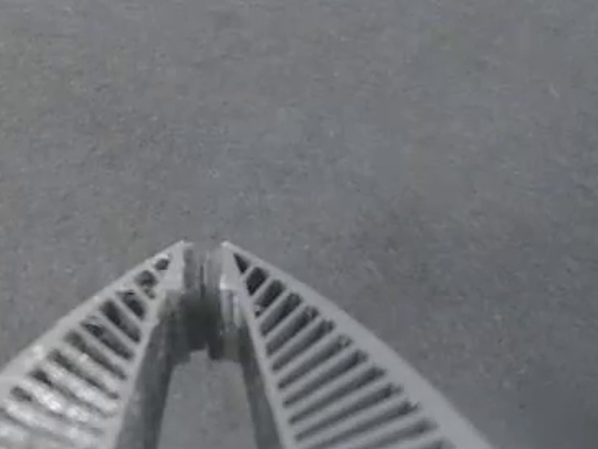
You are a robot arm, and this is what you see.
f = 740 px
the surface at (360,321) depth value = 7.7 inches.
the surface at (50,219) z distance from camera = 9.3 inches.
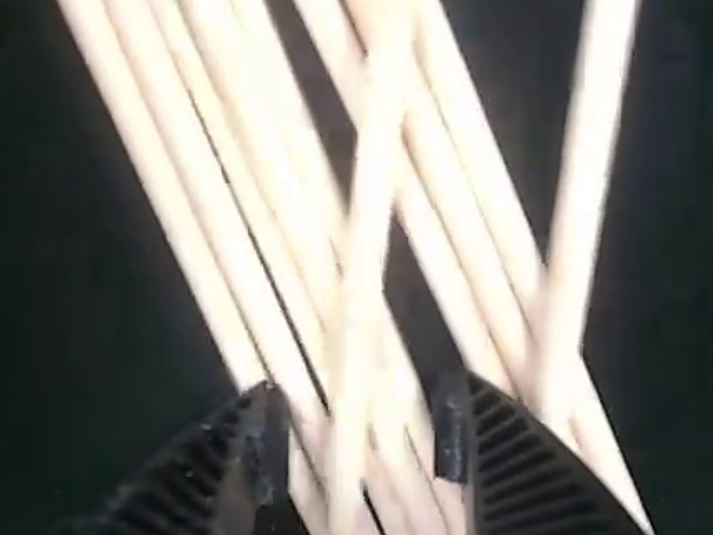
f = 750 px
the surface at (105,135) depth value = 4.5 inches.
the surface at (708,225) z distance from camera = 4.5 inches.
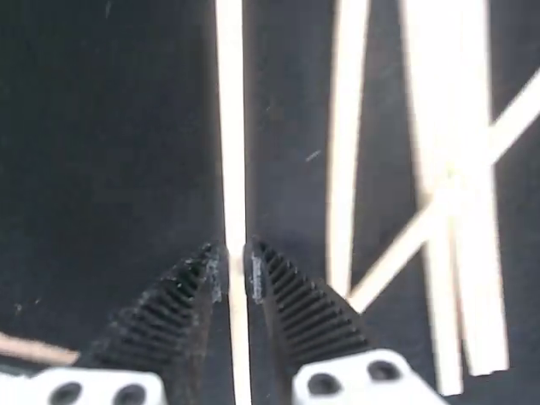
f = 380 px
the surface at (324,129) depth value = 5.0 inches.
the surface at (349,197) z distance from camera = 5.5 inches.
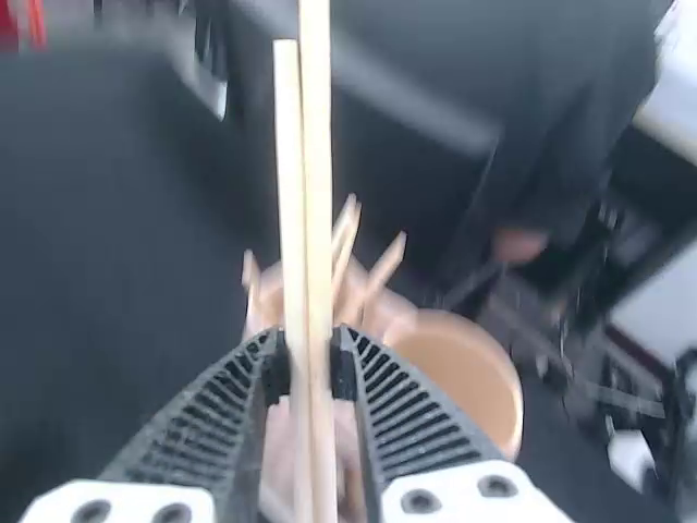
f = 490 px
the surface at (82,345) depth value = 14.6 inches.
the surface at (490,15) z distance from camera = 19.1 inches.
